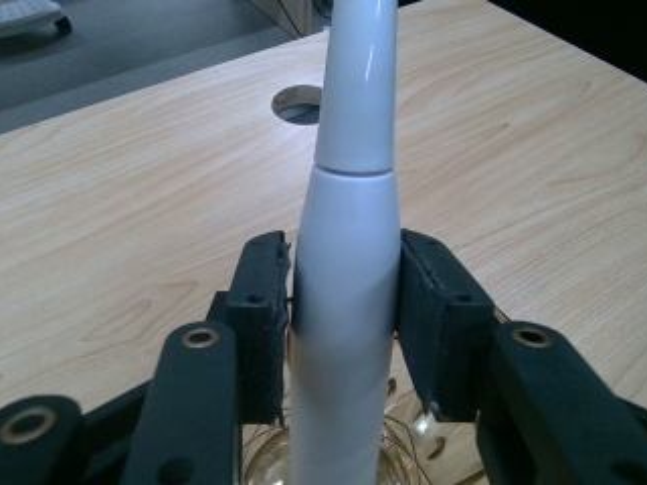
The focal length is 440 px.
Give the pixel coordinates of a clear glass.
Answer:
[265, 465]

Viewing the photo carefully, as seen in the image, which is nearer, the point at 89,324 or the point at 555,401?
the point at 555,401

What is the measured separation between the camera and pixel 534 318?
229 millimetres

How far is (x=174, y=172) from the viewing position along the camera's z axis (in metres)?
0.282

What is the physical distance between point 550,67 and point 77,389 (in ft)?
1.343

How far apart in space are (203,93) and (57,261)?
17.0 cm

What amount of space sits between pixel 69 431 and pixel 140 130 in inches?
11.46

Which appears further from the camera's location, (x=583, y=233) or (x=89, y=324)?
(x=583, y=233)

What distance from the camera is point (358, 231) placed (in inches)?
3.39

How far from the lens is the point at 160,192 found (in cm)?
27.0

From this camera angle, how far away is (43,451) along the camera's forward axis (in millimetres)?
49

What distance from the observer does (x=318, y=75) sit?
0.355m

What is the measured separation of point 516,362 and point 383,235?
0.034 meters

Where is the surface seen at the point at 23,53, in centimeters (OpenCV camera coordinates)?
(-104.5, -65.8, 145.1)

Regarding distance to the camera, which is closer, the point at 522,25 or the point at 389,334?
the point at 389,334

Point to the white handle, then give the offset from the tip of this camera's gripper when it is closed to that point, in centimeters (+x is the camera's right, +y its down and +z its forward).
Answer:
(348, 243), offset (0.3, -0.7, -2.7)

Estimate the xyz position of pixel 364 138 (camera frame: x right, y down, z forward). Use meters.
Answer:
(0.008, -0.020, 0.083)

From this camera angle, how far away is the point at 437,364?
7.6 centimetres

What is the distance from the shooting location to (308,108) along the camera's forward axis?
33.0cm
